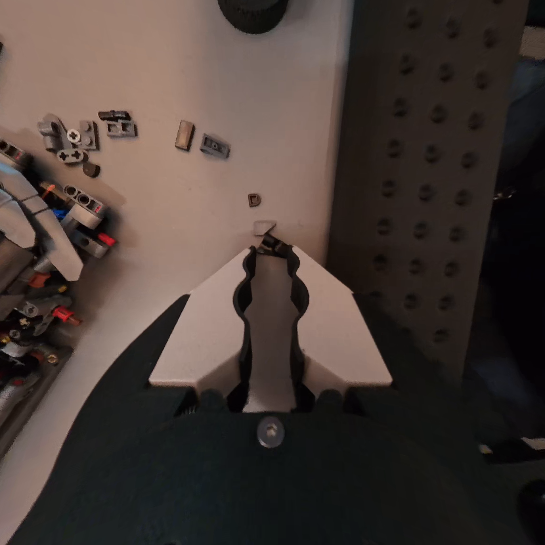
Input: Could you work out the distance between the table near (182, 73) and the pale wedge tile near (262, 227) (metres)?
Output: 0.104 m
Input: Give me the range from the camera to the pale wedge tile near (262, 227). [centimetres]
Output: 15.1 cm
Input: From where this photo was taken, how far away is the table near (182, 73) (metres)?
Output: 0.140 m
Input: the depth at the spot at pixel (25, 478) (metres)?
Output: 0.166 m
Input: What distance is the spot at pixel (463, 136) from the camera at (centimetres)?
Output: 13.2 cm
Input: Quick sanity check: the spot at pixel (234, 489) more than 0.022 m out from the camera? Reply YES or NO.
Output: YES
